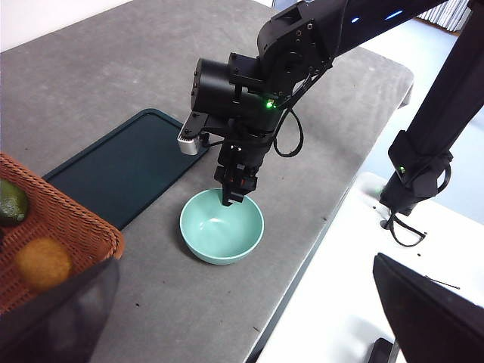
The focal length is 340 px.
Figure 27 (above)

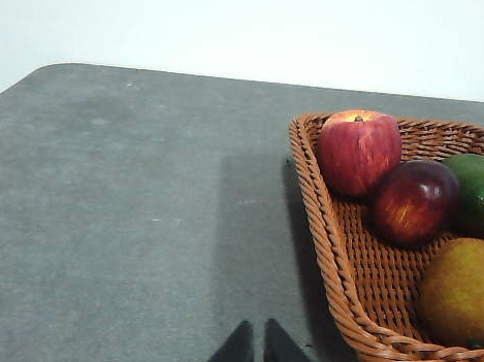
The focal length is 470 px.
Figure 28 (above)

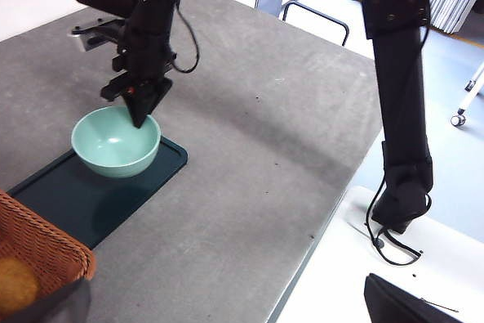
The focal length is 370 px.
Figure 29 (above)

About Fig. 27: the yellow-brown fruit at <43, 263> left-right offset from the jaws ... 24.9 cm left
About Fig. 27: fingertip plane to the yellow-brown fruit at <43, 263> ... 25.2 cm
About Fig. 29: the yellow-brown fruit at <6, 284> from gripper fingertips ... 39.3 cm
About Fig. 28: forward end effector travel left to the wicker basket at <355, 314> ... 8.2 cm
